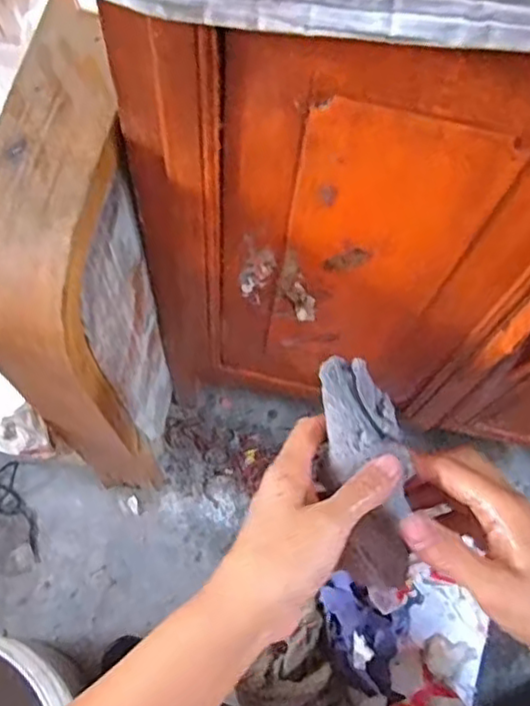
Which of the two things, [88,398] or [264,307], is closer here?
[88,398]

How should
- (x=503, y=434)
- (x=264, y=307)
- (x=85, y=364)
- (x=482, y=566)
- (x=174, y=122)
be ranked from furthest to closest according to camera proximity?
1. (x=503, y=434)
2. (x=264, y=307)
3. (x=85, y=364)
4. (x=174, y=122)
5. (x=482, y=566)

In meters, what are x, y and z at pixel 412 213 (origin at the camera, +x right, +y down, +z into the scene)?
(0.093, -0.088, 0.436)

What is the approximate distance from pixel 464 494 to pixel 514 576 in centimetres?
5.3

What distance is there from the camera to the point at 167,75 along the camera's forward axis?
374 millimetres

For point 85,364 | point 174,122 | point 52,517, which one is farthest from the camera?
point 52,517

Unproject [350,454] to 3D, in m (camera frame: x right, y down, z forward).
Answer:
(0.051, 0.062, 0.388)

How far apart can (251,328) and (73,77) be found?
0.272 m

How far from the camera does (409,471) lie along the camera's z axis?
39.1 cm

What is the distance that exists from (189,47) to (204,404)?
627 mm

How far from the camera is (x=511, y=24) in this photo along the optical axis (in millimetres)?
295

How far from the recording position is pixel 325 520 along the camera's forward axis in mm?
350

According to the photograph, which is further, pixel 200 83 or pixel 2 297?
pixel 2 297

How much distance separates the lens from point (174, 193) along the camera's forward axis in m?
0.469

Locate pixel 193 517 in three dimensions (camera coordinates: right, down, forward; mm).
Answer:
(-100, 230, 880)

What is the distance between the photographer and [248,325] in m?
0.637

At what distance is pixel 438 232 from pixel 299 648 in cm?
54.0

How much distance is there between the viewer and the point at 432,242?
460 millimetres

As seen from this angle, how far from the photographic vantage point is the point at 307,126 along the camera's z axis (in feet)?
1.272

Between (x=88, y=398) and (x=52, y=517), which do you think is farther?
(x=52, y=517)

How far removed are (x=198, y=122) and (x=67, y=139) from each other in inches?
3.77

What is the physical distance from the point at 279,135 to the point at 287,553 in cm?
24.4

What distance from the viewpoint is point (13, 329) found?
433 millimetres
